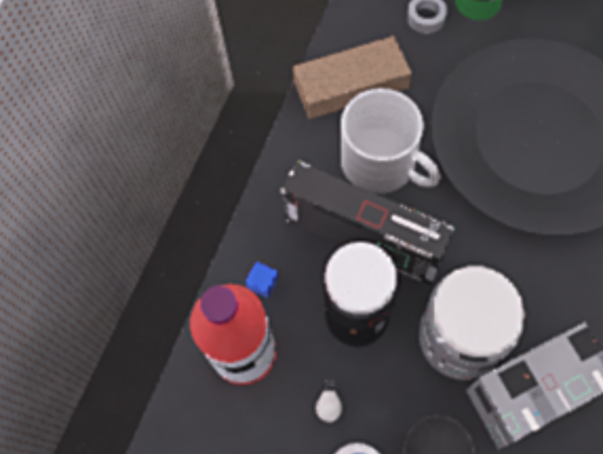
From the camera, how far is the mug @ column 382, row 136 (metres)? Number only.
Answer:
0.902
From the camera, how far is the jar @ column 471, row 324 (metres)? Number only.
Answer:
0.704
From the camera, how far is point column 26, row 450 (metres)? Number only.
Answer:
1.401
